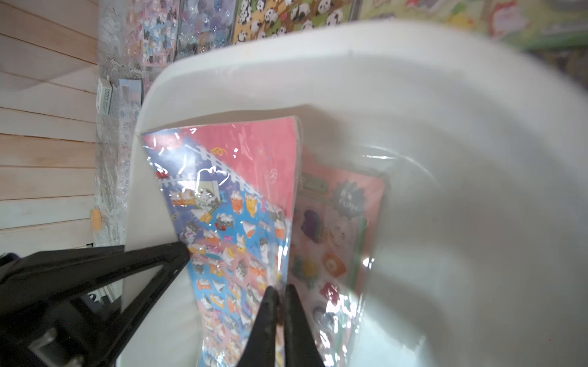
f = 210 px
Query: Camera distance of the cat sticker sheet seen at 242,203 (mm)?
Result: 109 millimetres
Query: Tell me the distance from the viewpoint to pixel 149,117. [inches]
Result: 4 inches
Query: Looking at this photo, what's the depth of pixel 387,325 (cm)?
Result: 10 centimetres
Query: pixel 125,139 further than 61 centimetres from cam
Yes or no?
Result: no
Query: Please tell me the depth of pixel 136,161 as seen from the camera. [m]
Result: 0.11 metres
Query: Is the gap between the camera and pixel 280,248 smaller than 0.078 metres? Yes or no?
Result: no
